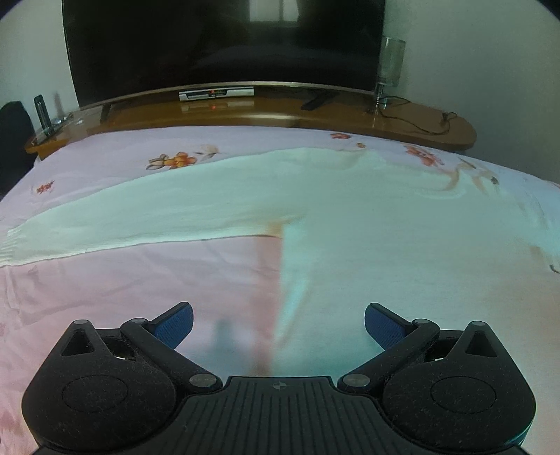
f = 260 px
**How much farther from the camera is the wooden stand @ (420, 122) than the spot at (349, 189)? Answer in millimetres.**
The camera's distance to the wooden stand @ (420, 122) is greater than its distance to the spot at (349, 189) by 440 mm.

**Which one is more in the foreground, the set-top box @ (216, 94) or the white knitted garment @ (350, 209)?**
Looking at the set-top box @ (216, 94) and the white knitted garment @ (350, 209), what sits nearer the lens is the white knitted garment.

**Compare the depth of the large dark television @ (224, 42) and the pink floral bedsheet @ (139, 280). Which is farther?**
Between the large dark television @ (224, 42) and the pink floral bedsheet @ (139, 280), the object deeper in the scene is the large dark television.

